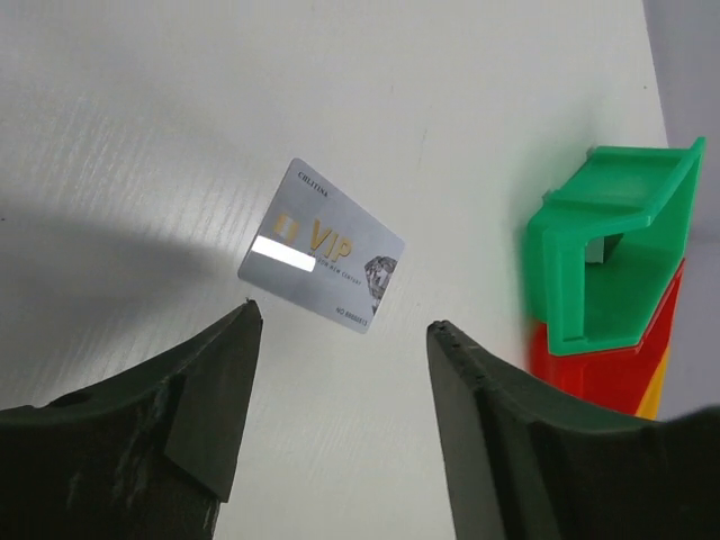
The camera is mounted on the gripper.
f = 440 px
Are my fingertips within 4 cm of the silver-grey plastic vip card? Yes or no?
No

